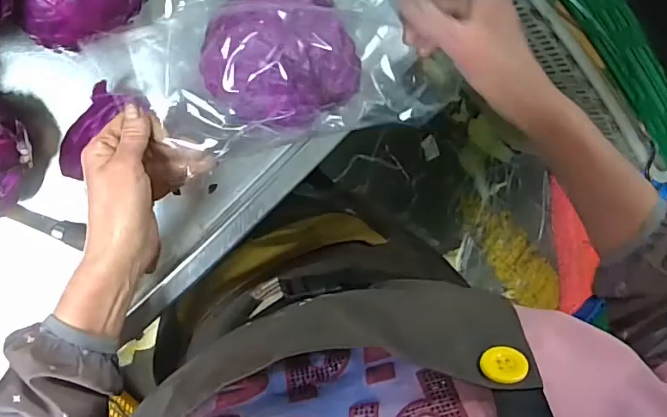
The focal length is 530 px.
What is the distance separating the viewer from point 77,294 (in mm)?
310

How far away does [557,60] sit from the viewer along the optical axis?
89.4cm

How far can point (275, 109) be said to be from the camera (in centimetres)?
35.8

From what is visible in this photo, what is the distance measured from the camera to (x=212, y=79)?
0.364 meters

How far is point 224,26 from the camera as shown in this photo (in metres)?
0.357

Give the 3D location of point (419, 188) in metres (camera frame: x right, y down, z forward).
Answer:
(0.221, -0.045, 1.347)

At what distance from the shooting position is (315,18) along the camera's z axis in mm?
344

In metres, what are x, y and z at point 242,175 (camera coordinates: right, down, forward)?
(-0.081, -0.029, 0.463)

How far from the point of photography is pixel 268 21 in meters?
0.341

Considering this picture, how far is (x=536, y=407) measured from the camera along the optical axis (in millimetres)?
212

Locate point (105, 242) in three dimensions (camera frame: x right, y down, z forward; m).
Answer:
(-0.143, 0.024, 0.313)

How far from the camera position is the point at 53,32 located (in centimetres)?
33.0
